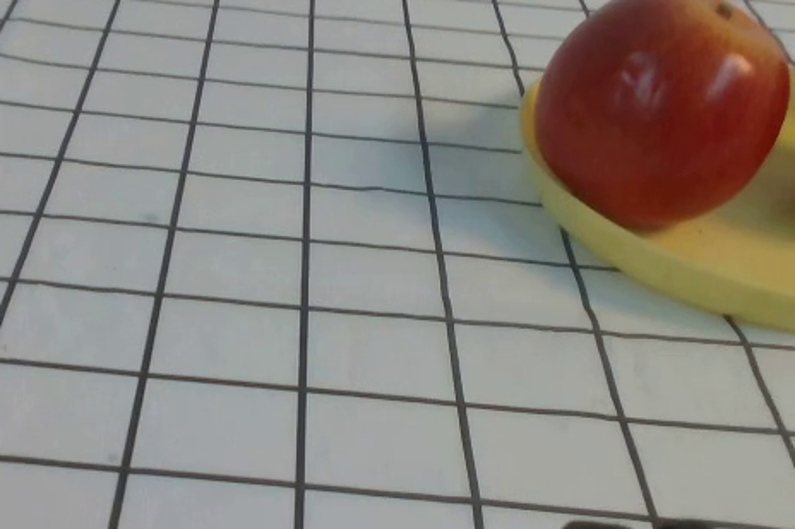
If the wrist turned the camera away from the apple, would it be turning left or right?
left
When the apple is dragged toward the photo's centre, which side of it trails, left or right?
right
